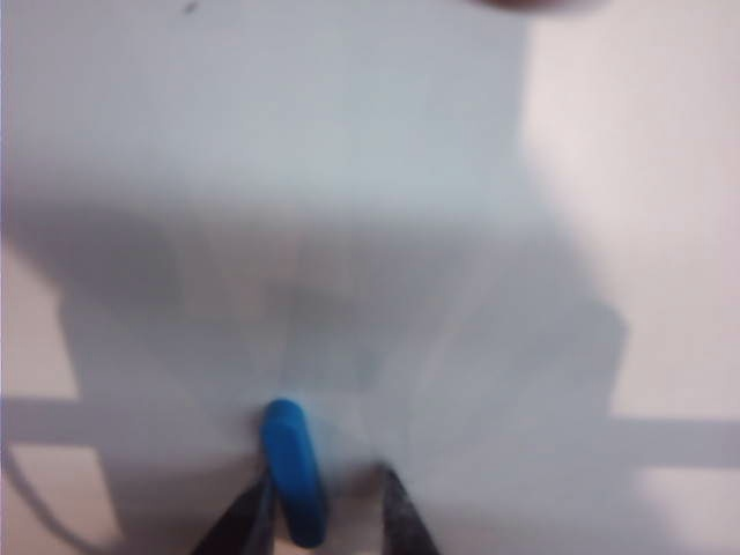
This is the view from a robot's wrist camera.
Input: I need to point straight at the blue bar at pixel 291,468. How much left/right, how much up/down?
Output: 0.6 cm to the left and 0.6 cm up
